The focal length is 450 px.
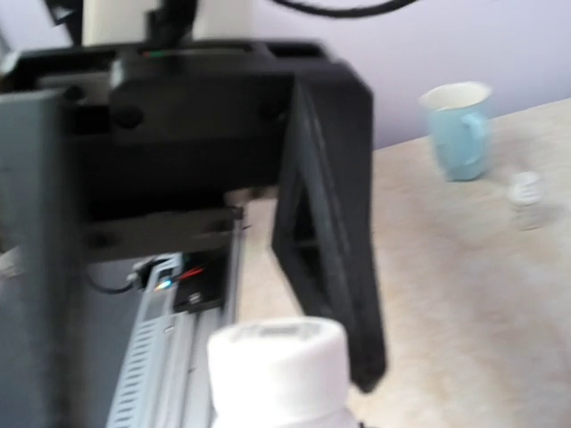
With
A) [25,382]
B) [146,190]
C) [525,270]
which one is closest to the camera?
[146,190]

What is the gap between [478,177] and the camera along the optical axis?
0.573 meters

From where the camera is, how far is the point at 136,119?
0.113m

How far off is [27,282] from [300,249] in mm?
82

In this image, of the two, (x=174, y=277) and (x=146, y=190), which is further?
(x=174, y=277)

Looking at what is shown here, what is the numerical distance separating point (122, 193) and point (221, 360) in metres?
0.079

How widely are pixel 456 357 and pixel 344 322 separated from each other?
1.041 ft

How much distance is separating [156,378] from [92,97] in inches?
15.77

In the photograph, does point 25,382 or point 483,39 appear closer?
point 25,382

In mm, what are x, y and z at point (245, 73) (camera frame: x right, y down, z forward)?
(-9, -36, 114)

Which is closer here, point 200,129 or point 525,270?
point 200,129

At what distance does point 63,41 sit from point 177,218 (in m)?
0.675

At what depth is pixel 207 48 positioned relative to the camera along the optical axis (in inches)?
4.90

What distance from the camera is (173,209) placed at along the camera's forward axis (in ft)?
0.471

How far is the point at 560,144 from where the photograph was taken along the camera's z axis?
0.575m

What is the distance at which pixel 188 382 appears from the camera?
43.8 centimetres

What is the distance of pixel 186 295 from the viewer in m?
0.537

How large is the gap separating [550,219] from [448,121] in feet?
0.539

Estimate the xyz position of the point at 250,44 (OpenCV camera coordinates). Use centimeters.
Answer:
(-0.9, -5.0, 12.9)

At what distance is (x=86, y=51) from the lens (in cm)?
11.6

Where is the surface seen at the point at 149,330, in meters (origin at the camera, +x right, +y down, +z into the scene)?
(-0.156, 0.138, 0.521)

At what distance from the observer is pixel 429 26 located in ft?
2.177

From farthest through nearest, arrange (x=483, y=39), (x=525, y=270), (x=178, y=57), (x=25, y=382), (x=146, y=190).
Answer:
(x=483, y=39), (x=25, y=382), (x=525, y=270), (x=146, y=190), (x=178, y=57)
